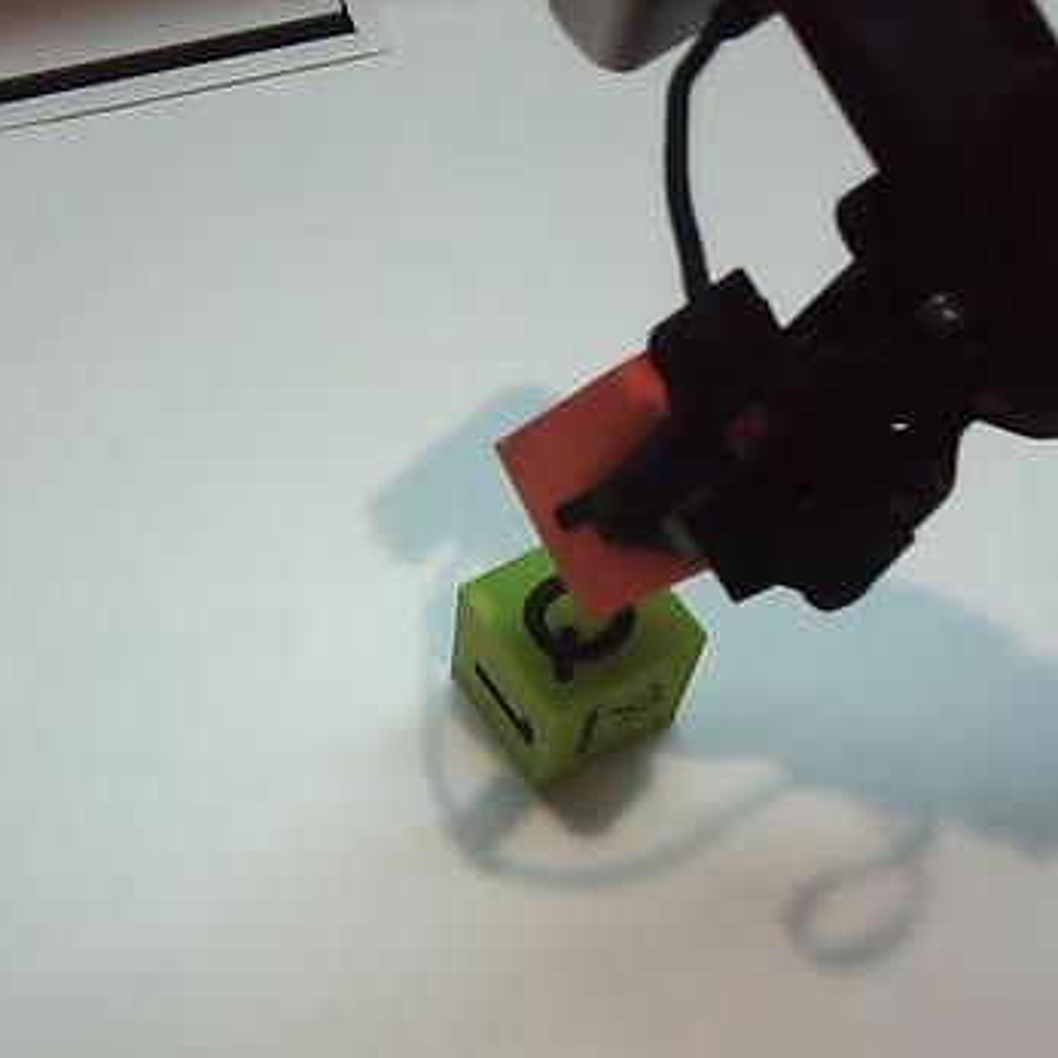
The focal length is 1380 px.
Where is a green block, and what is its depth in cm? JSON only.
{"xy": [565, 681], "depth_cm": 38.1}
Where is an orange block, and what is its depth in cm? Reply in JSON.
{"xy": [577, 437], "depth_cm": 32.8}
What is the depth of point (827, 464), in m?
0.236
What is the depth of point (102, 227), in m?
0.533
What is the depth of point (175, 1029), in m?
0.386
